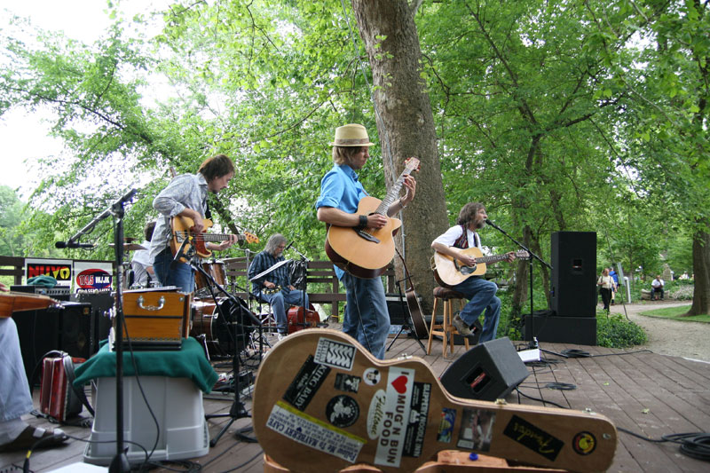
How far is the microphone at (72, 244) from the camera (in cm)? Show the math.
Opposite edges: (54, 244), (94, 244)
Real size parallel to the image plane ~ 18.8 cm
Size in pixels = 94 - 54 = 40 px
Focal length ~ 470 px
Depth = focal length * real size / size in pixels = 470 * 18.8 / 40 = 220.9 cm
